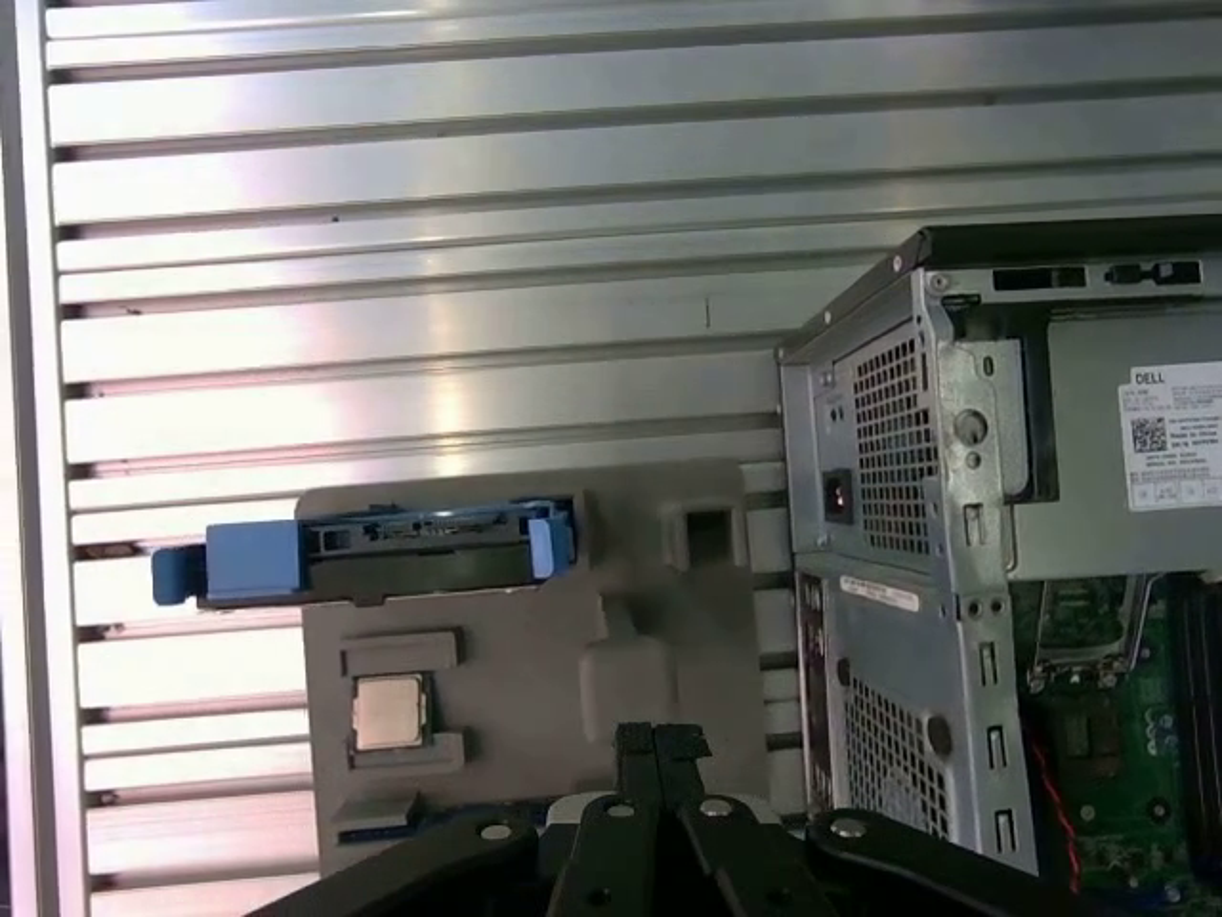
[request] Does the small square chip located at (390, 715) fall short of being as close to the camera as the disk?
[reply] yes
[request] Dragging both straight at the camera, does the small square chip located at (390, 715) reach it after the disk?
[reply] yes
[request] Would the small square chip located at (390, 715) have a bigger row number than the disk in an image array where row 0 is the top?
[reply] yes
